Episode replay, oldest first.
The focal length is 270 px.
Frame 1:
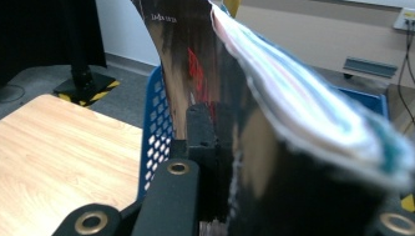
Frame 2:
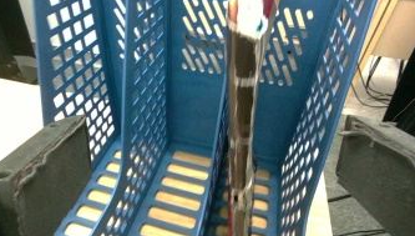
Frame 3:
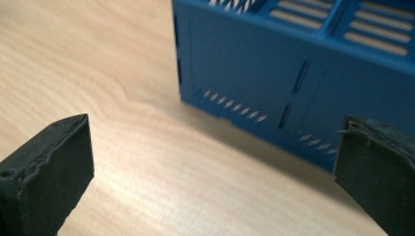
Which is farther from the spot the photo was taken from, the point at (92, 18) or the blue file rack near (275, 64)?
The point at (92, 18).

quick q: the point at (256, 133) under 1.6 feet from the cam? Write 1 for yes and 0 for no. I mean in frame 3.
1

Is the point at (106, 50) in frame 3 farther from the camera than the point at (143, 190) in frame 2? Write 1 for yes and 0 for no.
0

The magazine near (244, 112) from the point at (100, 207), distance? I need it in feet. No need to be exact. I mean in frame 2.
About 1 foot.

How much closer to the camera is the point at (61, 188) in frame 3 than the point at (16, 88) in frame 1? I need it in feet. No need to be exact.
6 feet.

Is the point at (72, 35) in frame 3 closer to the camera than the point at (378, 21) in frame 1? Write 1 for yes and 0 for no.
1

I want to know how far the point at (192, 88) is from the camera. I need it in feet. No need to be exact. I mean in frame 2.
About 1 foot.

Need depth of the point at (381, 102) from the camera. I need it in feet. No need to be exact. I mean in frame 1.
About 1 foot.

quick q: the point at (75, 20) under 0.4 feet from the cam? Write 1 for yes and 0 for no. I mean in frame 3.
0

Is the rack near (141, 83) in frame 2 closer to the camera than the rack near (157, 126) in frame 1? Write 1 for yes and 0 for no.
1

